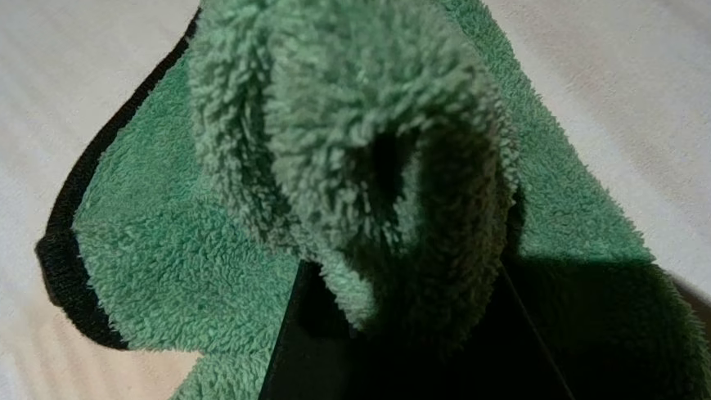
From where the picture was taken, point [54, 110] is about 0.21m away.
The depth at point [658, 1] is 0.18m.
From the viewpoint of this photo, point [702, 197] is 0.15m away.
distance from point [679, 191] to point [658, 1] is roughly 0.07m
Measured from the camera, point [56, 396] is 0.16m away.
Comparing point [693, 244] with point [20, 173], the object at greater depth is point [20, 173].
